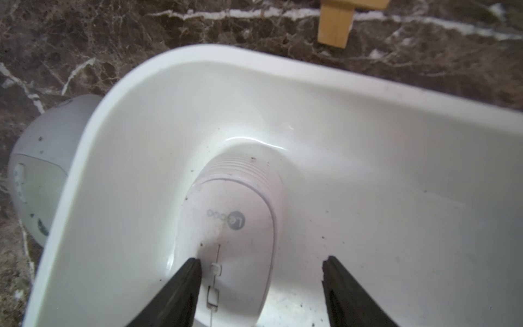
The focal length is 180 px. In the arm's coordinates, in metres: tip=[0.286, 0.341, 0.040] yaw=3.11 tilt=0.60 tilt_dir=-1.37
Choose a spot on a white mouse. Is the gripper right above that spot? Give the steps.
White mouse: at (232, 226)
Spot straight below the gripper: (260, 268)
Gap right in the image ≈ -0.014 m
Gap up in the image ≈ 0.021 m
Image right, in the arm's axes = (cos(yaw), sin(yaw)) = (cos(3.11), sin(3.11)) = (-1.000, 0.032)
Image up, in the arm's axes = (-sin(yaw), cos(yaw)) = (-0.032, -1.000)
Move = gap right × image right + gap up × image up = -0.014 × (-1.000, 0.032) + 0.021 × (-0.032, -1.000) = (0.013, -0.021) m
New position = tip + move = (0.286, 0.341) + (0.013, -0.021) = (0.299, 0.320) m
Length of the move = √(0.013² + (-0.021)²) = 0.025 m
Lined up (within 0.02 m)? 0.025 ≥ 0.02, so no
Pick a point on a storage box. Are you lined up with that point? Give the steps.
Storage box: at (135, 118)
Spot straight below the gripper: (260, 268)
Gap right in the image ≈ -0.051 m
Gap up in the image ≈ 0.066 m
Image right, in the arm's axes = (cos(yaw), sin(yaw)) = (cos(3.11), sin(3.11)) = (-1.000, 0.032)
Image up, in the arm's axes = (-sin(yaw), cos(yaw)) = (-0.032, -1.000)
Move = gap right × image right + gap up × image up = -0.051 × (-1.000, 0.032) + 0.066 × (-0.032, -1.000) = (0.049, -0.068) m
New position = tip + move = (0.286, 0.341) + (0.049, -0.068) = (0.335, 0.273) m
Length of the move = √(0.049² + (-0.068)²) = 0.084 m
Lined up (within 0.02 m)? 0.084 ≥ 0.02, so no
